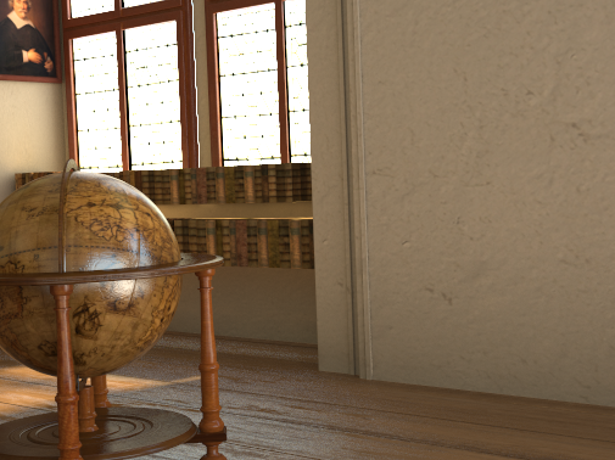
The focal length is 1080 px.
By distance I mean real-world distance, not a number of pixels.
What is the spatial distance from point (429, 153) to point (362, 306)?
1.11 metres

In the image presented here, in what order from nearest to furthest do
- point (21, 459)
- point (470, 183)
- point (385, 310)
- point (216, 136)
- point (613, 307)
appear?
1. point (21, 459)
2. point (613, 307)
3. point (470, 183)
4. point (385, 310)
5. point (216, 136)

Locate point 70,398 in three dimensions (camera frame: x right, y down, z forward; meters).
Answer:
(-0.92, 0.66, 4.19)

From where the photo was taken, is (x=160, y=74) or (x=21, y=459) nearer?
(x=21, y=459)

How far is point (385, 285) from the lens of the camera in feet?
22.6

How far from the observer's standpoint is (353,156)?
6985 mm

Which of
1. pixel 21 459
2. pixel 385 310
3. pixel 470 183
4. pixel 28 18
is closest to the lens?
pixel 21 459

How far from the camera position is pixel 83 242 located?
435 cm

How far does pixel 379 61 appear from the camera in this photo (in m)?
6.81

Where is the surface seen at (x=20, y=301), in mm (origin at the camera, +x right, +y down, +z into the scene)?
(-1156, 287, 4339)

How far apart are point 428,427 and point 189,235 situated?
3459 millimetres

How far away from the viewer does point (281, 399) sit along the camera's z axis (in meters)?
6.46

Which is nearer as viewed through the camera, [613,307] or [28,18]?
[613,307]

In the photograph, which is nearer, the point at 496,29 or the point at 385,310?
the point at 496,29

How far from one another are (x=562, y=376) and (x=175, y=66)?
475 cm

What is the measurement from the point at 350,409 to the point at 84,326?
2.19m

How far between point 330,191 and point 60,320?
10.8 ft

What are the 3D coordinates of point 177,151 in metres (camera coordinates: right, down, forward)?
(-1.14, -0.69, 9.46)

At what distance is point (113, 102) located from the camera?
997 centimetres

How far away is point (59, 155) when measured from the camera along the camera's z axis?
10423 millimetres

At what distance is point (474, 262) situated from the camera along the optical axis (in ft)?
21.2

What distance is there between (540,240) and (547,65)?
0.99m

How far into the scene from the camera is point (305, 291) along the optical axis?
863 cm
